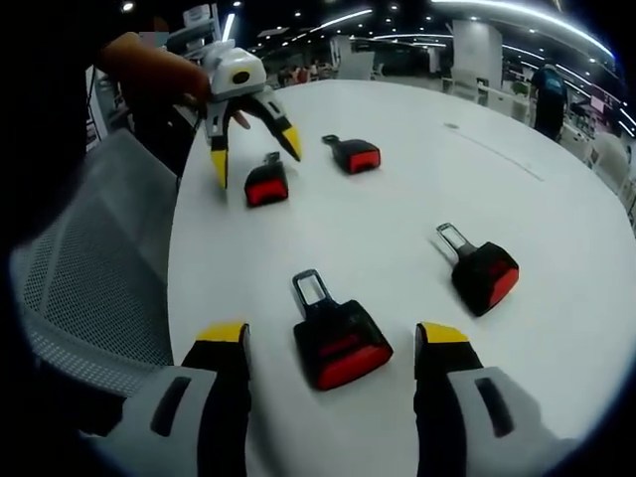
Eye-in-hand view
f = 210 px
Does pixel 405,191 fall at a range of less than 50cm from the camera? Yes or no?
Yes.

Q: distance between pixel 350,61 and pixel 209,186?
It comes to 183.6cm.

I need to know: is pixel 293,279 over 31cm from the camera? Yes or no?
No.

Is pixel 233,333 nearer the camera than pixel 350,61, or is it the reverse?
Pixel 233,333.

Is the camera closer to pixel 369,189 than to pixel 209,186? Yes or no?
Yes.

